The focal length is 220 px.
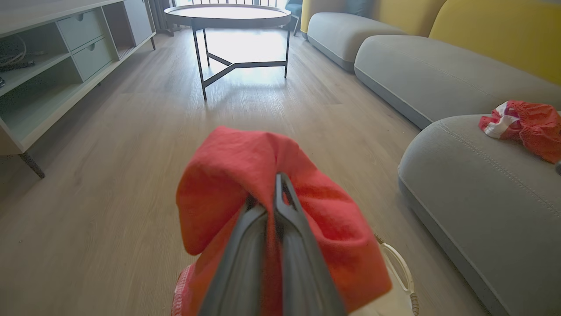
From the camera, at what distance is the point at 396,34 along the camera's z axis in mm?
1683

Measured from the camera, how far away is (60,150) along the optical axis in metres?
0.974

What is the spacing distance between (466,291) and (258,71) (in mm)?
1776

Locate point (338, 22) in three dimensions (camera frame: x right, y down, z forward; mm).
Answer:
(563, -1197, 1977)

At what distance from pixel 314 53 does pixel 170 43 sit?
1.624m

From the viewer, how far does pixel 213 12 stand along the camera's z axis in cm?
122.5

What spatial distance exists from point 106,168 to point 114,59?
89.3cm

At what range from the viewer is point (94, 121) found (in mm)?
1167

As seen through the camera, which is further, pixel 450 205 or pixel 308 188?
pixel 450 205

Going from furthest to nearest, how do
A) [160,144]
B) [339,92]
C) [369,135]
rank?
[339,92]
[369,135]
[160,144]

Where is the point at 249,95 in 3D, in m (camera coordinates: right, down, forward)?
(-0.201, -0.384, 1.475)

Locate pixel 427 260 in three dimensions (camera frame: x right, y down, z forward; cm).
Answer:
(45.7, 33.5, 63.6)

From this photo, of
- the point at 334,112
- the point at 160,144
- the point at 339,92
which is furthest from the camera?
the point at 339,92

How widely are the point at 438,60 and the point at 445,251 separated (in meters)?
0.960

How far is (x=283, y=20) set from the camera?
47.92 inches

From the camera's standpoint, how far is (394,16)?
6.389 ft

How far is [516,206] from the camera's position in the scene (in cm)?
42.0

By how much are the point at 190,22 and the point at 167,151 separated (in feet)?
2.232

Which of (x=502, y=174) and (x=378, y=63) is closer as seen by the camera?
(x=502, y=174)

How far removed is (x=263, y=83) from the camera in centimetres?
162.6

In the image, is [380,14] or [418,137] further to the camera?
[380,14]

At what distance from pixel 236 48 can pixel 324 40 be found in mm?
937

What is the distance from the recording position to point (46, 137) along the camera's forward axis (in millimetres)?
1044
